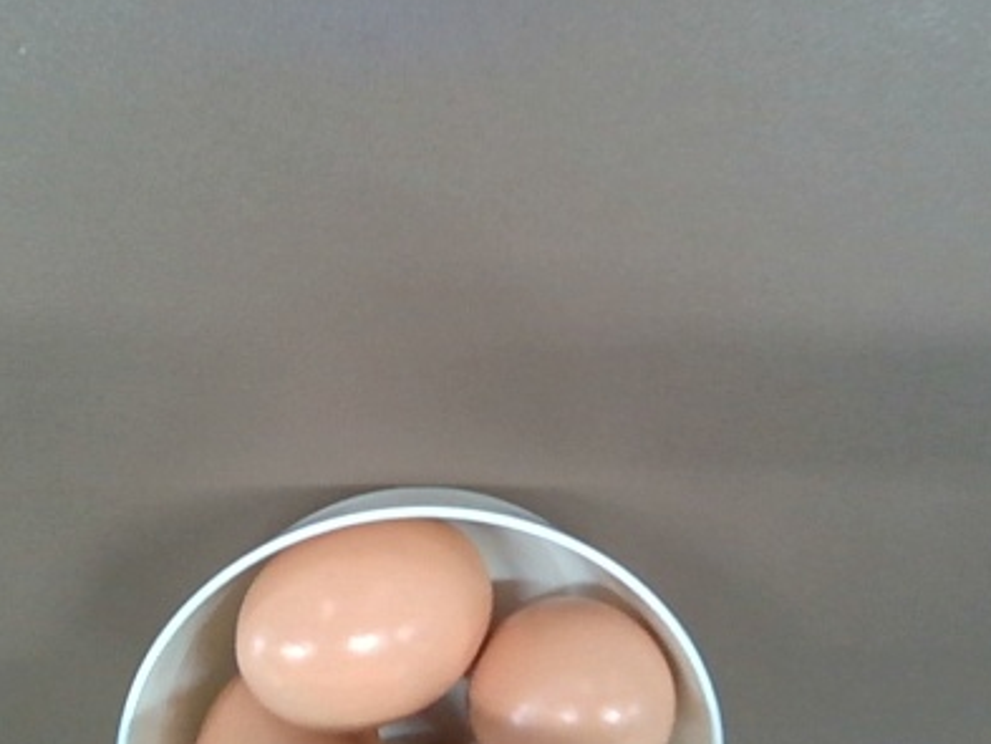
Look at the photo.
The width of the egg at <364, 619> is 0.049 m.
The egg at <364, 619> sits 0.177 m from the camera.
